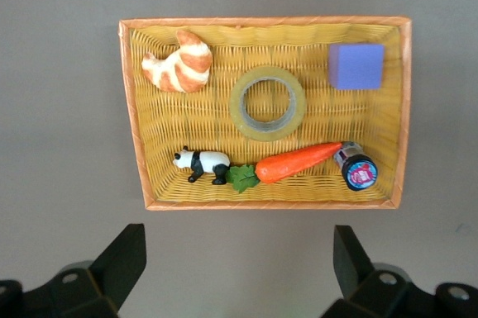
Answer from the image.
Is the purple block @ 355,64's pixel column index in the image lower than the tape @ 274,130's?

No.

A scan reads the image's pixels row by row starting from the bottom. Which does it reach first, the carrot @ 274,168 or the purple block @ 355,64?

The carrot.

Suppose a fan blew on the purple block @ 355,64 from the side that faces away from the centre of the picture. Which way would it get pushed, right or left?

Left.

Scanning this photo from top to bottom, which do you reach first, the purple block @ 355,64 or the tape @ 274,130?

The purple block.

